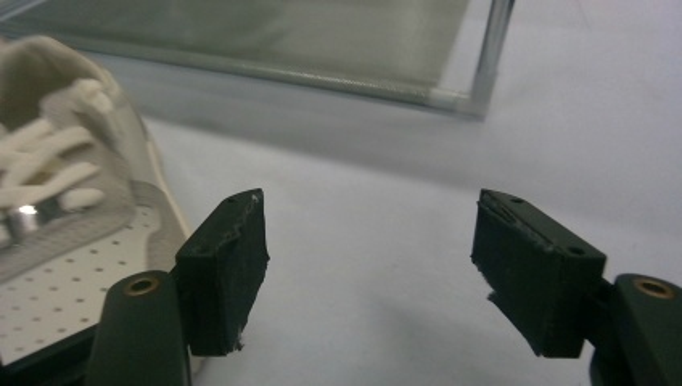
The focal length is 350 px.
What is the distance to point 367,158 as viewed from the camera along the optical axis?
19.2 cm

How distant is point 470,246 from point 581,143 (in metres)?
0.10

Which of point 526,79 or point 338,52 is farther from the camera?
point 338,52

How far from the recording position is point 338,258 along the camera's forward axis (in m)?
0.15

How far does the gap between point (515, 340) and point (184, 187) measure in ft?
0.56

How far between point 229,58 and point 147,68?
0.226ft

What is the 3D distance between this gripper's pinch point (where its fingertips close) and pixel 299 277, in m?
0.05

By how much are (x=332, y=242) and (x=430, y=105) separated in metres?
0.11

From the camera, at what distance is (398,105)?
22.0cm

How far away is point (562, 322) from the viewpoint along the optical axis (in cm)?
7.0

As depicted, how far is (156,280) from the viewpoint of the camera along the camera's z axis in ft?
0.22

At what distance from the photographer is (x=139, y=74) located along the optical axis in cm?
26.6

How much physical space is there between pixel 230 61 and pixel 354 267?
0.624 ft

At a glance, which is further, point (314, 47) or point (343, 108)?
point (314, 47)

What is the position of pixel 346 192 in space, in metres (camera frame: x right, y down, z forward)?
(0.004, -0.001, 0.178)

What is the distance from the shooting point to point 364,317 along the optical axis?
13.8cm

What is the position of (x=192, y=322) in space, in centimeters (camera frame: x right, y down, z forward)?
(-3.0, 2.6, 7.0)

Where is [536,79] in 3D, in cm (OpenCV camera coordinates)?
(12.8, -7.4, 22.5)

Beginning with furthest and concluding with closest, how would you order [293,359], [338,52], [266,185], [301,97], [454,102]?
[338,52] → [301,97] → [454,102] → [266,185] → [293,359]

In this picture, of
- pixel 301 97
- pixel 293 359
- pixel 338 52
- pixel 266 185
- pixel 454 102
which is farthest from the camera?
pixel 338 52

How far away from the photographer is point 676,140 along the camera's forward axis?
7.29 inches

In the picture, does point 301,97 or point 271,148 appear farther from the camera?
point 301,97

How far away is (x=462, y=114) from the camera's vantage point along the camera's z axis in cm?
20.9

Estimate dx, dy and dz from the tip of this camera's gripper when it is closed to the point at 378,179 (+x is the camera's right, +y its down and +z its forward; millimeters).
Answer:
(11, -16, 70)

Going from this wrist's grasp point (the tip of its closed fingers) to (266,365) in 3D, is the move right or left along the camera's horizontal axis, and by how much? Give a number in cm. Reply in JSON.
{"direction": "left", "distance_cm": 3.6}

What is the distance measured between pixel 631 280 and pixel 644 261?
10.9 cm

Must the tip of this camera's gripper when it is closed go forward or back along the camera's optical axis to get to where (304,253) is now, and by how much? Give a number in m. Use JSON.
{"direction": "forward", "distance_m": 0.045}
